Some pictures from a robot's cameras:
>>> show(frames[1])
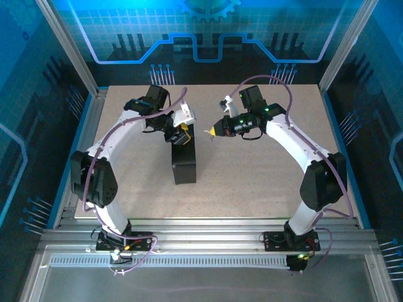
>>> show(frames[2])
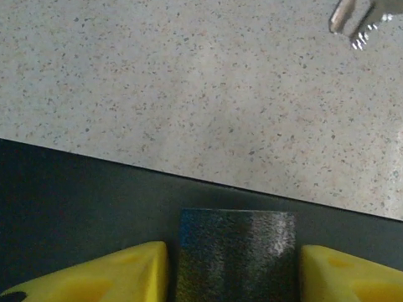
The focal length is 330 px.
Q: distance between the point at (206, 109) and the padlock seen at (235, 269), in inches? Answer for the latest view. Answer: 8.5 inches
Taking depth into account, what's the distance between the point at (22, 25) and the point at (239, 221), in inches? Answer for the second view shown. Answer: 12.5 inches
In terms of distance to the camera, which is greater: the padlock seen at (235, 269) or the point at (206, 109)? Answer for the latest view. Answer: the point at (206, 109)
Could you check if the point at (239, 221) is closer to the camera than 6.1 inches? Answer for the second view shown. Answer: yes
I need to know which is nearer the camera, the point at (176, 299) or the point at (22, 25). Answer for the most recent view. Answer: the point at (176, 299)
